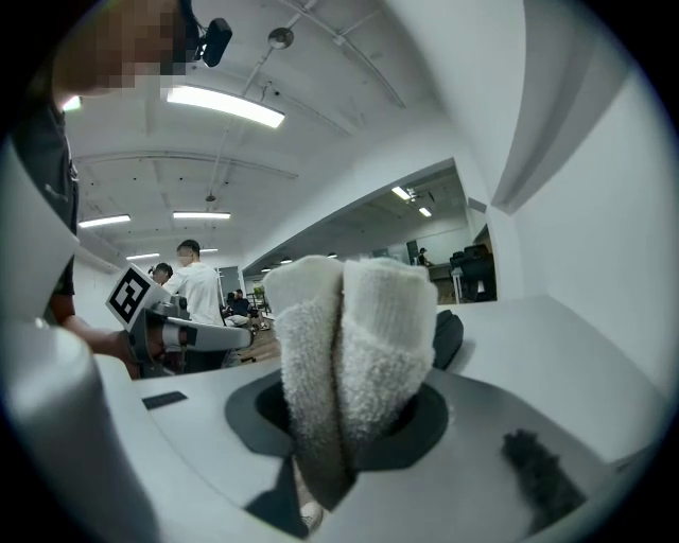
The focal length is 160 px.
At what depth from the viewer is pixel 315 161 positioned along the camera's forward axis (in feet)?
8.897

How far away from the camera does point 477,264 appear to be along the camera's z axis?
1768 millimetres

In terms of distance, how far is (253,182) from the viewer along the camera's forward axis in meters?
3.206

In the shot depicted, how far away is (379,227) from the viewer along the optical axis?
606.7 cm

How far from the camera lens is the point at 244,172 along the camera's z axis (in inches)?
109.00

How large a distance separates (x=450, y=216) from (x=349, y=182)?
15.267 feet

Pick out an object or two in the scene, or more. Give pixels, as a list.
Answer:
- folded white cloth (350, 340)

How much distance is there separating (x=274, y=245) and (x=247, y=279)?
274.0cm

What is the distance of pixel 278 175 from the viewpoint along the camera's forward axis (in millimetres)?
2985

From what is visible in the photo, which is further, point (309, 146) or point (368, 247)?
point (368, 247)

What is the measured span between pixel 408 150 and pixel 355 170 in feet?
2.746

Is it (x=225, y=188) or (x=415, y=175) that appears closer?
(x=415, y=175)

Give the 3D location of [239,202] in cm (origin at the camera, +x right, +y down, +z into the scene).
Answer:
(-290.3, -201.3, 383.1)

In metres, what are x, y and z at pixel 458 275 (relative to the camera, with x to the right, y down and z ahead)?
(1.988, 0.034, 2.366)

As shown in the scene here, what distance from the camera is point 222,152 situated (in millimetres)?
1936

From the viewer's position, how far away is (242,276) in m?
5.720

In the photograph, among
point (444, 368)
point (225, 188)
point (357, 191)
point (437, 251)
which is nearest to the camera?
point (444, 368)

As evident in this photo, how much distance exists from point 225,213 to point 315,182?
2.126 metres
